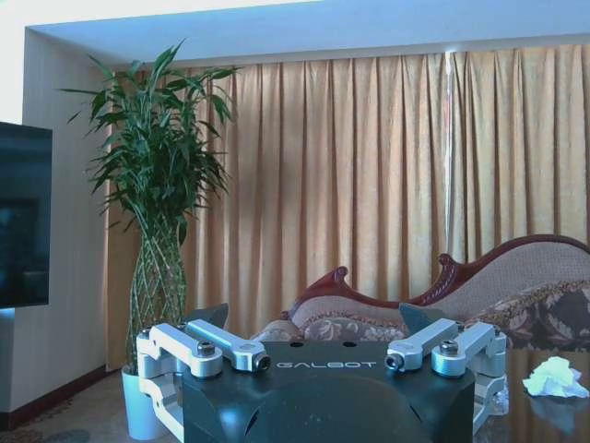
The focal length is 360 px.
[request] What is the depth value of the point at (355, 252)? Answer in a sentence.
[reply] Its depth is about 2.56 m.
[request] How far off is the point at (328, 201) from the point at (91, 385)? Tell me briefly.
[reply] Roughly 2.14 m in a straight line.
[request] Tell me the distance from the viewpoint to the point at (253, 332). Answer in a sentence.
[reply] That's 2.53 m.
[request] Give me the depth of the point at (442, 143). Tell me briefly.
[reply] About 2.49 m from the camera.
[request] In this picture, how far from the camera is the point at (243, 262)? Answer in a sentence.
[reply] It's about 2.67 m away.
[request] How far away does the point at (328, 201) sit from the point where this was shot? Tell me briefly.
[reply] Around 2.59 m.
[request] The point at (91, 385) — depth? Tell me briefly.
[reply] About 2.58 m from the camera.
